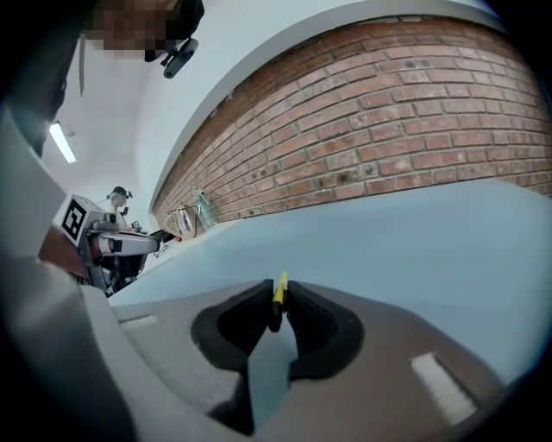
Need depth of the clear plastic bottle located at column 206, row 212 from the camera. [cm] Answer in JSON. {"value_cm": 85.4}
